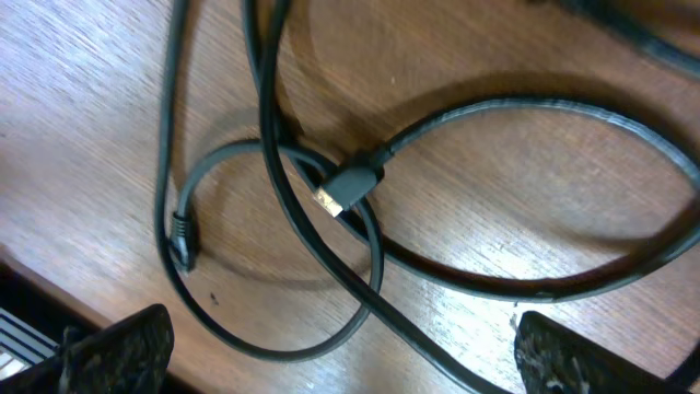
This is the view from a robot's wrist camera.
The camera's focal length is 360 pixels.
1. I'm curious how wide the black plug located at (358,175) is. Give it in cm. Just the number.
1.5
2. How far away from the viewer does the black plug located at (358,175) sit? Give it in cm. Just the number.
13.4
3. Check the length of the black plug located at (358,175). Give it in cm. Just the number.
3.3
